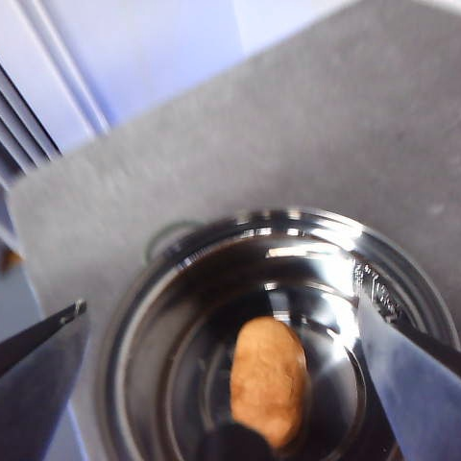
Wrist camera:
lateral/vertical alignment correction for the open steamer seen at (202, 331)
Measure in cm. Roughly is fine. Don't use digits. Left by two centimetres / down by fifteen centimetres
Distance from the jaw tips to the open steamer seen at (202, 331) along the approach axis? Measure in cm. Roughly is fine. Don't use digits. Twenty-one centimetres
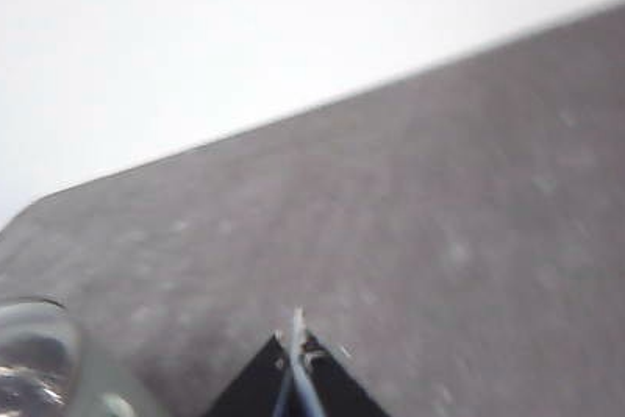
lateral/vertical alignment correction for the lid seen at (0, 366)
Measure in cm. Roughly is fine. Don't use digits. Left by nineteen centimetres / down by nineteen centimetres
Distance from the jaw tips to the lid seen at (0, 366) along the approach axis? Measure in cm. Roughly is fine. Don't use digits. Twenty-nine centimetres
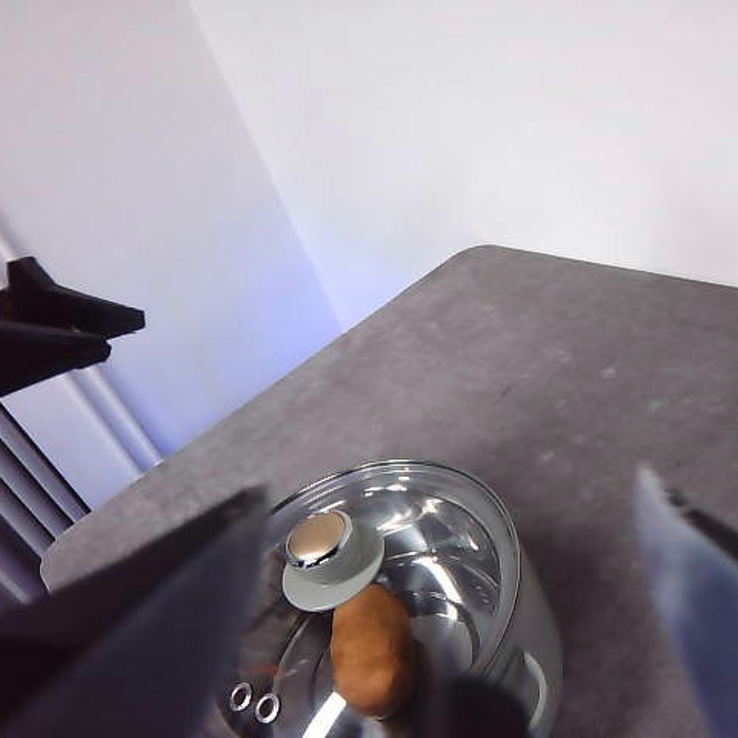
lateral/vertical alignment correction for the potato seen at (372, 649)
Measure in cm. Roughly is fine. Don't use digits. Left by six centimetres / down by twenty-seven centimetres
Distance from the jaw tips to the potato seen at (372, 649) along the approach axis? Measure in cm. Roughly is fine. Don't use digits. Twenty-five centimetres
